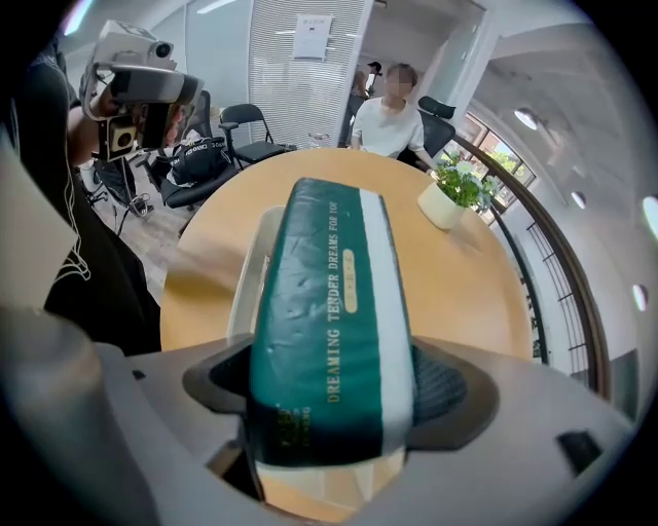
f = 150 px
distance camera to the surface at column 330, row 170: 341 millimetres.
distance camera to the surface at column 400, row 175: 407 millimetres.
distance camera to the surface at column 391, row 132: 725 millimetres.
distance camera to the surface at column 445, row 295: 207 millimetres.
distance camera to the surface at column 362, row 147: 851 millimetres.
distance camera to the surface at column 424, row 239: 263 millimetres.
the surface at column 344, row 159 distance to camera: 391 millimetres.
